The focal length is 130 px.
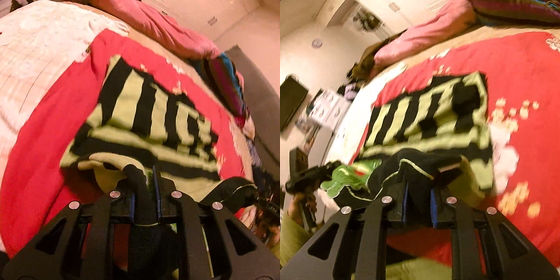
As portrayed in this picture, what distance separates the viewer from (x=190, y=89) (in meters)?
0.518

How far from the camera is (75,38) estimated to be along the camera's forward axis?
0.282 m

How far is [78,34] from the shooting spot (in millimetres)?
297

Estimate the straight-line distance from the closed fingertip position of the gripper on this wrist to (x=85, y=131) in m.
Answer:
0.107

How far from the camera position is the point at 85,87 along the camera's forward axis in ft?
0.768

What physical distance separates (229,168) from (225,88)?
585 millimetres

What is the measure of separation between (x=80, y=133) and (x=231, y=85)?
936 millimetres

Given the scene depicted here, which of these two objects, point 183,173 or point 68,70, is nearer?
point 68,70

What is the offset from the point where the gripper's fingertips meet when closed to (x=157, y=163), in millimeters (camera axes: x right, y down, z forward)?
(29, 14, 124)

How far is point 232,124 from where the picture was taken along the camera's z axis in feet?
2.345

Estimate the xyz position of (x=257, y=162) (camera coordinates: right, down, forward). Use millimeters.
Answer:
(1098, 216, 861)

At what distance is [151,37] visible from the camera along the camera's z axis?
0.613m

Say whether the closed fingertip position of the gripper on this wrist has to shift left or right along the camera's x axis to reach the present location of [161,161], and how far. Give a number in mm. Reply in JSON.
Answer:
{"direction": "right", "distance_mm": 39}

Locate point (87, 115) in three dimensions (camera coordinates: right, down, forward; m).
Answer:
(-0.092, -0.043, 0.214)

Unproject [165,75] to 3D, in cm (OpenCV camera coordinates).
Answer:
(9.0, -23.1, 43.3)

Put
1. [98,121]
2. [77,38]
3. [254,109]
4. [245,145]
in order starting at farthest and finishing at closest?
1. [254,109]
2. [245,145]
3. [77,38]
4. [98,121]

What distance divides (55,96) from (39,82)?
2.47 inches

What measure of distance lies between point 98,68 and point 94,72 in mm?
14

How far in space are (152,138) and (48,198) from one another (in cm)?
21.0

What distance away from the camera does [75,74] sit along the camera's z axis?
232mm

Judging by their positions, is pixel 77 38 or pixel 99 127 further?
pixel 77 38

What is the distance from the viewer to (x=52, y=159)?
5.96 inches

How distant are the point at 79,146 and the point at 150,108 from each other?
0.178 metres

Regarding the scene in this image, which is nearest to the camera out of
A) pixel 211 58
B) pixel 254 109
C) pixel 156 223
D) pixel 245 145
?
pixel 156 223

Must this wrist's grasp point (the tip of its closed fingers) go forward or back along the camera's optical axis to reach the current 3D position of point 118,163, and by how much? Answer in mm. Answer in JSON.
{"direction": "back", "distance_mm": 24}

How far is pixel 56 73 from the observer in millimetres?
216
